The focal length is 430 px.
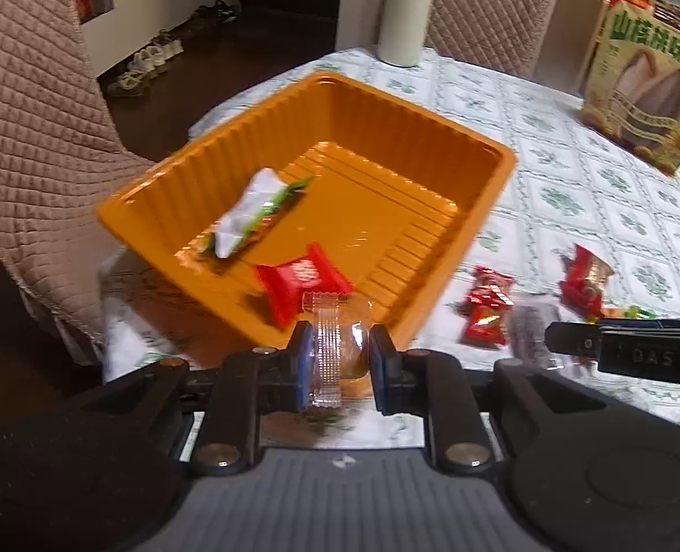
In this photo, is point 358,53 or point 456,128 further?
point 358,53

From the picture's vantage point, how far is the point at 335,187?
0.381 meters

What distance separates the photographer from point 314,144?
41.2 cm

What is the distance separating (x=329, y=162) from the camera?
40.2 centimetres

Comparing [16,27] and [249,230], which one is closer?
[249,230]

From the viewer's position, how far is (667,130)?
45.4cm

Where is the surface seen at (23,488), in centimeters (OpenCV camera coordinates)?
(-4.7, 3.4, 4.5)

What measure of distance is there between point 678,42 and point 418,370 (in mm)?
596

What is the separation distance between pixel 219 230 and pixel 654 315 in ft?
1.289

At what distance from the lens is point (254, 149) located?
1.136 ft

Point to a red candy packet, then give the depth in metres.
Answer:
(304, 280), 0.277 metres

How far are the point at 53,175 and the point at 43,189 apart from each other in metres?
0.038

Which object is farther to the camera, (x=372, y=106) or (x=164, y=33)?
(x=164, y=33)

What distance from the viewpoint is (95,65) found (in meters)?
1.681

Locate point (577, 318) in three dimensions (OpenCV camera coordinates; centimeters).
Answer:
(19.6, 4.0, 31.4)

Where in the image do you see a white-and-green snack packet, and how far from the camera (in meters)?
(252, 211), 0.317 meters

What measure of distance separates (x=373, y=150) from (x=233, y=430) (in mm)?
367

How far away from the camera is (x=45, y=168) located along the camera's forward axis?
2.278 ft

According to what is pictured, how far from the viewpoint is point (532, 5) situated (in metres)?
0.938

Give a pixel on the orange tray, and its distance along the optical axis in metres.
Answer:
(218, 188), 0.328 metres

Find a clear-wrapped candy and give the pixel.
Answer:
(335, 353)
